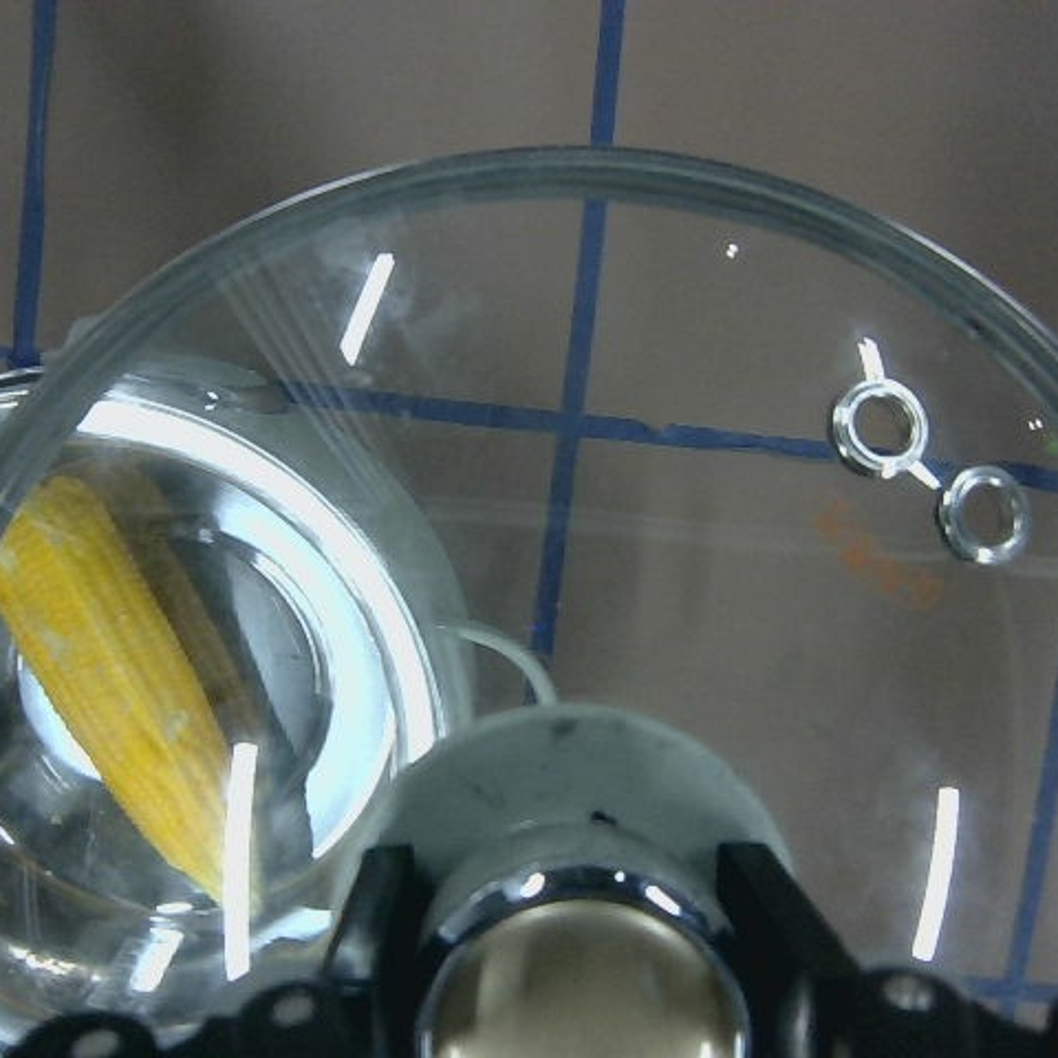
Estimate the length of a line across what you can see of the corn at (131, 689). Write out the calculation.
Actual size ≈ 4.4 cm
Edge pixels: (67, 725), (187, 658)
Size in the image = √((187 − 67)² + (725 − 658)²) = 137 px
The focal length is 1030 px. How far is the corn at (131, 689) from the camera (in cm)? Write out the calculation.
Distance = focal length × actual size ÷ size in the image = 1030 × 4.4 ÷ 137 = 33.1 cm
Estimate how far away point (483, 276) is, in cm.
44.2
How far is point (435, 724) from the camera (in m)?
0.335
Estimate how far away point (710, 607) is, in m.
0.457
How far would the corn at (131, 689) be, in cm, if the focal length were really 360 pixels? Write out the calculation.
Distance = focal length × actual size ÷ size in the image = 360 × 4.4 ÷ 137 = 11.6 cm
